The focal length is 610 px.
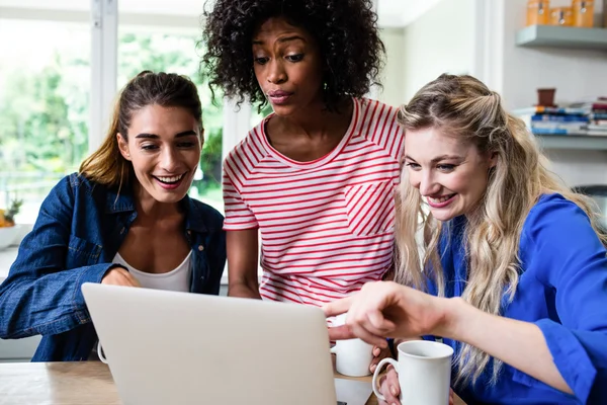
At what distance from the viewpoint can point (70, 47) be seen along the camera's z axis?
10.0 ft

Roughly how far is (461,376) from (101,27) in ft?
8.25

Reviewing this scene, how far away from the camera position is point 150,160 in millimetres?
1453

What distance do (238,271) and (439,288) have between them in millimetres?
522

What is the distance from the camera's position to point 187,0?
315cm

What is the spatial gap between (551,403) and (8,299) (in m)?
1.10

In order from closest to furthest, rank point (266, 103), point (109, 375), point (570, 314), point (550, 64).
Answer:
point (570, 314) → point (109, 375) → point (266, 103) → point (550, 64)

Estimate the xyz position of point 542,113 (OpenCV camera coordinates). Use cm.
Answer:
(119, -44, 303)

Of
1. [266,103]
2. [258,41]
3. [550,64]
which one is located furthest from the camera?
[550,64]

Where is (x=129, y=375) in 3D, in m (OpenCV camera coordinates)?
(-0.25, 0.25, 0.87)

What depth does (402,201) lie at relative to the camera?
1357mm

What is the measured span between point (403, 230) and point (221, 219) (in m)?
0.56

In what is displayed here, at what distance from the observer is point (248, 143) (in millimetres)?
1531

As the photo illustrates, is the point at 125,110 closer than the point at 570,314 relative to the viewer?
No

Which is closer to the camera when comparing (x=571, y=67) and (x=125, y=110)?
(x=125, y=110)

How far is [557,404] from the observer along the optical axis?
1061mm

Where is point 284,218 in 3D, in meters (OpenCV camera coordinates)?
(-0.05, 0.04, 1.49)

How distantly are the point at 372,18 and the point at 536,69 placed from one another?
6.42 feet

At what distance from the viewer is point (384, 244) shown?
148 centimetres

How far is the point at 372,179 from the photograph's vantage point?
1461 millimetres

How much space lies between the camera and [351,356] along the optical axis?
3.61 feet

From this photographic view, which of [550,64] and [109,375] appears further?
[550,64]

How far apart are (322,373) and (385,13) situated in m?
4.49
